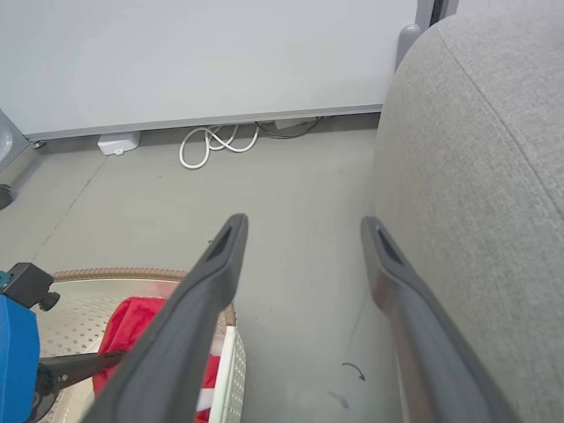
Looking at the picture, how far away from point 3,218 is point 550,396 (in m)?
0.937

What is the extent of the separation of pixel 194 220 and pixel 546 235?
0.561m

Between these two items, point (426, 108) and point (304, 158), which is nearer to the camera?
point (426, 108)

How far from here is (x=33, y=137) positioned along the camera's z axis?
761 mm

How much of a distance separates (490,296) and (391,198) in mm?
168

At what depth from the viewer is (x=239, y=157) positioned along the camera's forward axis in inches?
27.54

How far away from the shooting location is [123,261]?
551 millimetres

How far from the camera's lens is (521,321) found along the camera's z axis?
110 mm

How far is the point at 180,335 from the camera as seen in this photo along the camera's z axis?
0.067 metres

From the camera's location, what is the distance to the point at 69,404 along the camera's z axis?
389mm

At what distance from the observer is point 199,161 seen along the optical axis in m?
0.708

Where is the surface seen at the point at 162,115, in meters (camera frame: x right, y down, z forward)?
(-0.279, -0.225, 0.690)

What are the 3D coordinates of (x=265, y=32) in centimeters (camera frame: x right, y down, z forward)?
(-3.1, -33.8, 53.6)

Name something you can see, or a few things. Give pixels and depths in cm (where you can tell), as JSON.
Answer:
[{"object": "white cable coil", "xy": [215, 144]}, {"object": "seat", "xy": [520, 147], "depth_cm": 13.9}]

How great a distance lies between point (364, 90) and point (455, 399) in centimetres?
65.3

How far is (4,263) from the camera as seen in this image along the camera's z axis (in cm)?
58.6

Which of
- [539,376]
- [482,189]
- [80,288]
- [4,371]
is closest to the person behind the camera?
[539,376]

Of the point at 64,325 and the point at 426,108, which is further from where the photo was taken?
the point at 64,325
